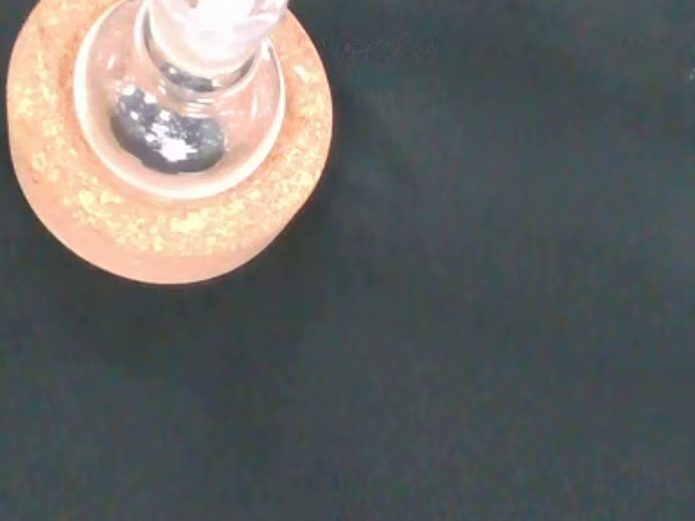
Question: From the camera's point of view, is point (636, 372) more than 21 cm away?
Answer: yep

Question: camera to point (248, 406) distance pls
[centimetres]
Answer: about 28.3 cm

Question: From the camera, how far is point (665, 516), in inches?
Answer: about 12.2 in

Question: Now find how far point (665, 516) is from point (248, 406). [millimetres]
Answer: about 124 mm

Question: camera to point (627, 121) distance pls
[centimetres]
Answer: about 33.7 cm

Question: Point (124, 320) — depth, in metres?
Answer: about 0.279 m

